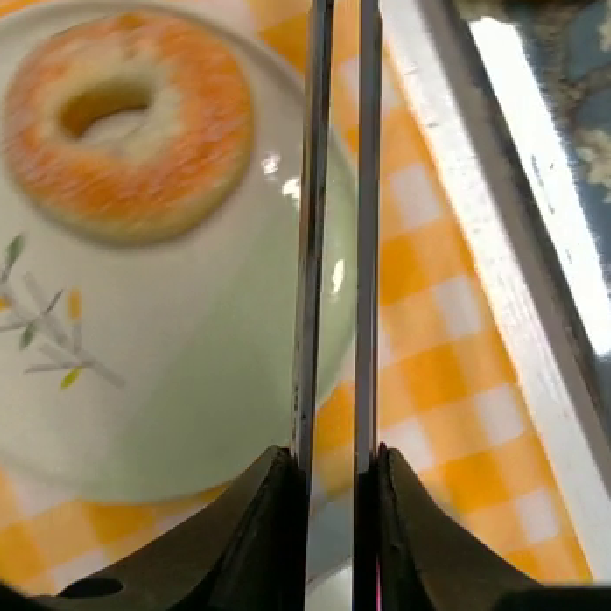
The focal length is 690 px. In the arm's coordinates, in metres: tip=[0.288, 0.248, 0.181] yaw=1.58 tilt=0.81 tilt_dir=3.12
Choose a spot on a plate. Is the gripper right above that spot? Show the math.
Plate: pixel (123, 375)
Going straight down, the gripper lands at: (339, 395)
Gap right in the picture ~ -0.094 m
Gap up in the picture ~ 0.008 m
Picture right, in the arm's axes = (cos(yaw), sin(yaw)) = (cos(1.58), sin(1.58)) = (-0.009, 1.000)
Picture up, in the arm's axes = (-sin(yaw), cos(yaw)) = (-1.000, -0.009)
Move = gap right * picture right + gap up * picture up = -0.094 * (-0.009, 1.000) + 0.008 * (-1.000, -0.009) = (-0.007, -0.094) m
Target = tip + move = (0.288, 0.248) + (-0.007, -0.094) = (0.281, 0.154) m
Distance to move = sqrt((-0.007)**2 + (-0.094)**2) = 0.094 m
Lined up (within 0.02 m)? 0.094 >= 0.02, so no
